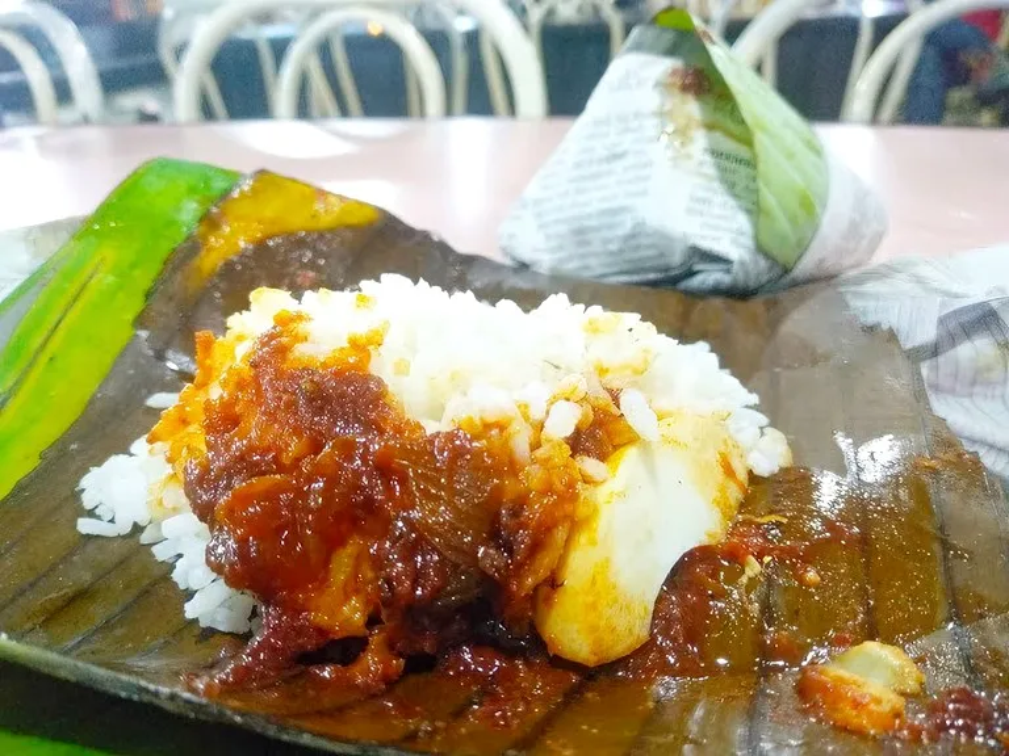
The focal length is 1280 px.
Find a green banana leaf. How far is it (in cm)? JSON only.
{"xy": [756, 131], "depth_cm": 42.0}
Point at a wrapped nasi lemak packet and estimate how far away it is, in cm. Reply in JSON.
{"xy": [691, 180], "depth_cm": 42.2}
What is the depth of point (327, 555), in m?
0.29
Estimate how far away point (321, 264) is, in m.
0.43
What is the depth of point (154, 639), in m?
0.30
